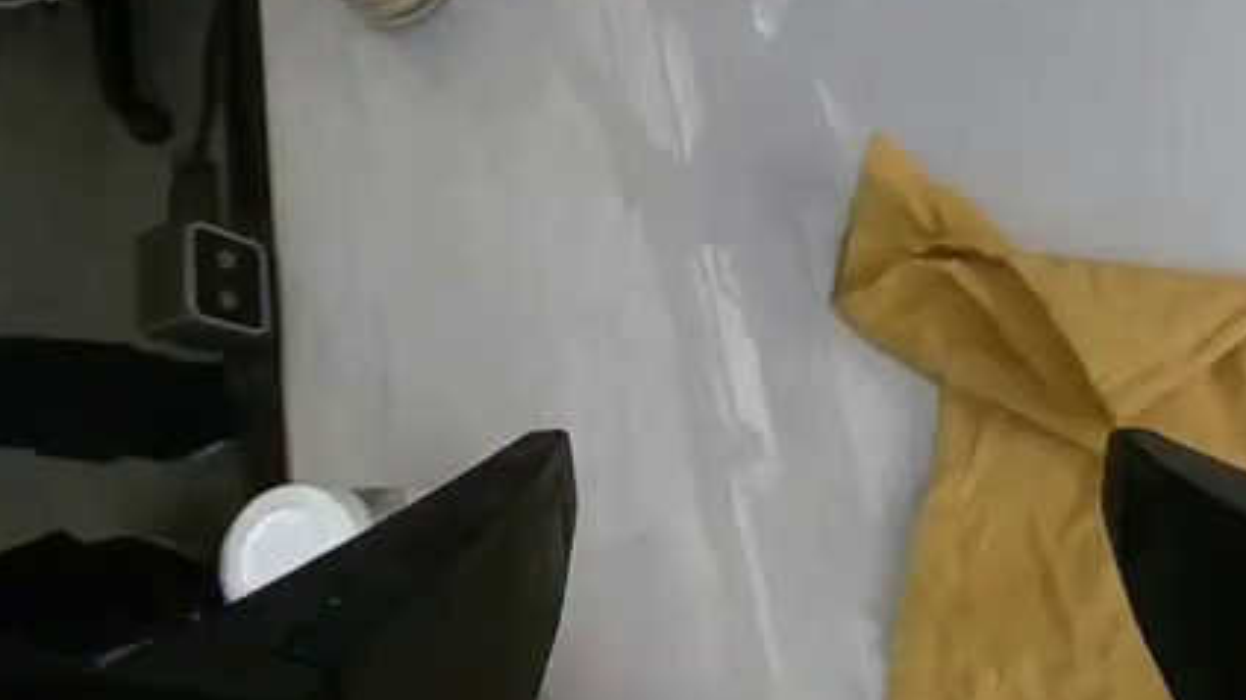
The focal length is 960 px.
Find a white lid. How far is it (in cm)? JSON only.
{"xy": [301, 522], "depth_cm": 29.5}
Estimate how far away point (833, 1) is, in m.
0.423
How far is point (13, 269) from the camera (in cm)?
143.4
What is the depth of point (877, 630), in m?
0.362
